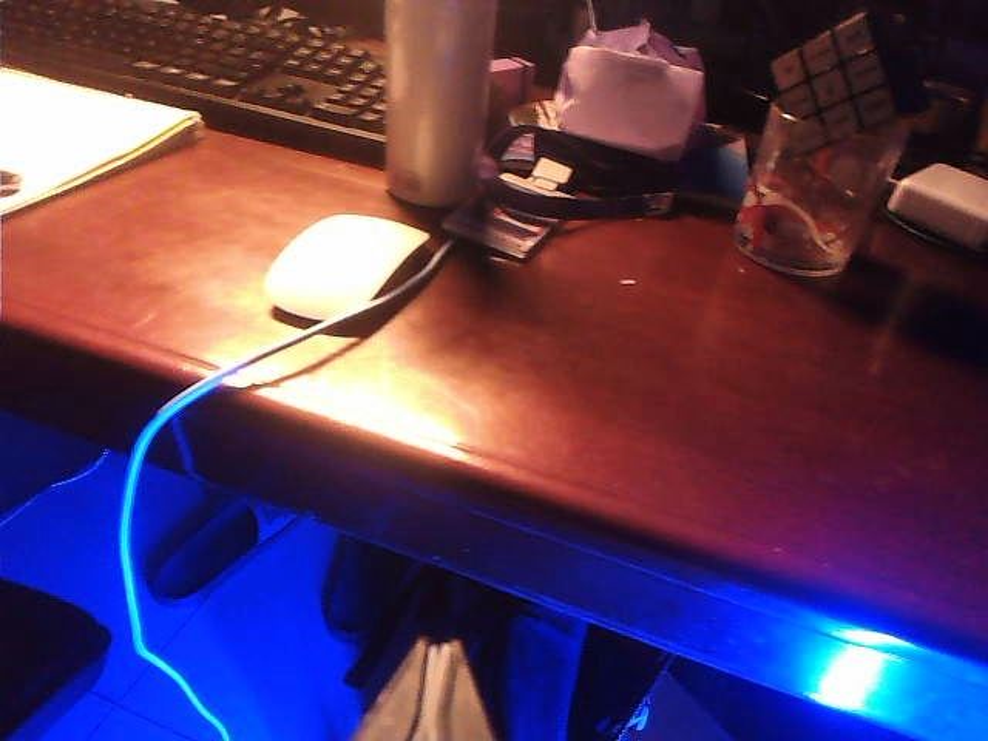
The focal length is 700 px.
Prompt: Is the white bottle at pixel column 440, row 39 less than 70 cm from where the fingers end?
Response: Yes.

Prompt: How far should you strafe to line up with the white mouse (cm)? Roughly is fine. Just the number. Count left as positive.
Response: 8

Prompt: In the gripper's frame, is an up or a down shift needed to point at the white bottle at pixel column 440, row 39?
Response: up

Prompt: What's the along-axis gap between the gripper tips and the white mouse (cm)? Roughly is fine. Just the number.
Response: 29

